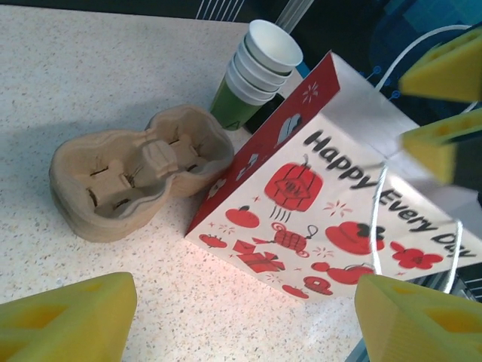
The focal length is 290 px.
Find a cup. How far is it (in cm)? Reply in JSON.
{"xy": [269, 44], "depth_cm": 40.7}
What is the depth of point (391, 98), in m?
0.678
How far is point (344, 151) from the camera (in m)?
0.219
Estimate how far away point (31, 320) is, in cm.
6.9
